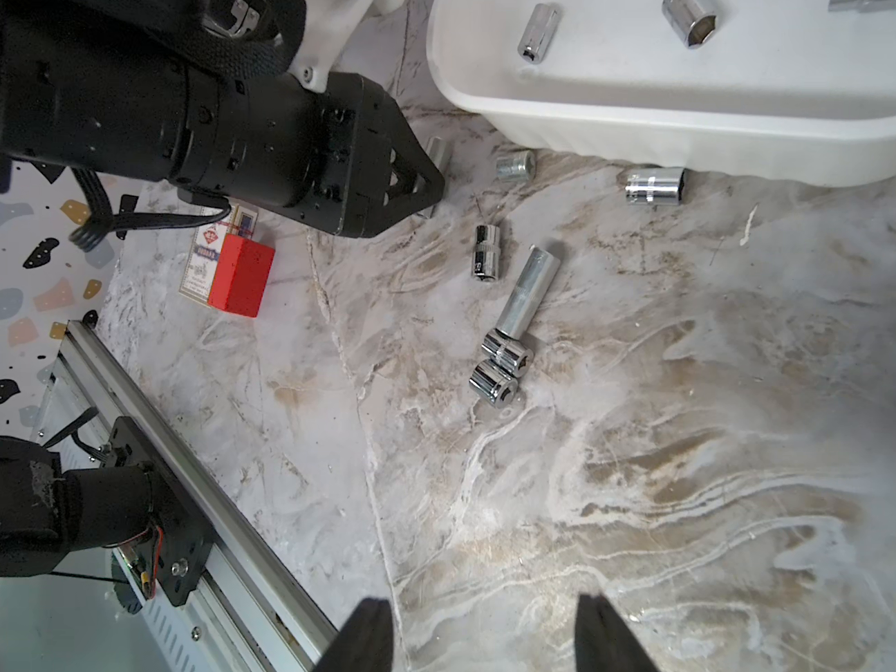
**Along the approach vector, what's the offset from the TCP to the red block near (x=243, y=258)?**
0.31 metres

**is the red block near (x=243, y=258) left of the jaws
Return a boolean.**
True

